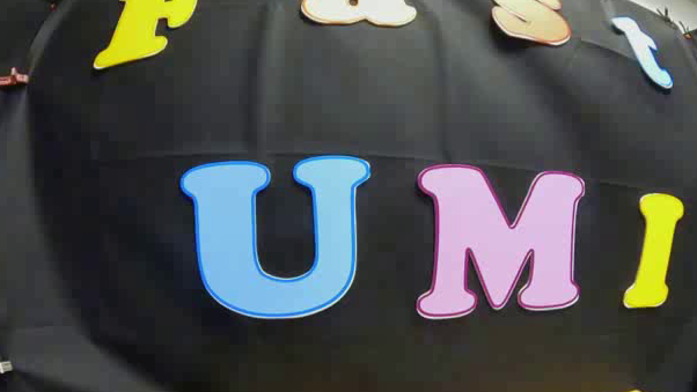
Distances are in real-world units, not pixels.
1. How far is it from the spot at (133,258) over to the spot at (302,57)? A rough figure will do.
roughly 559 mm
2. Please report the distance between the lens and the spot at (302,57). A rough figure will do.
Roughly 693 mm.
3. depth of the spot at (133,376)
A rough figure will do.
633 mm.
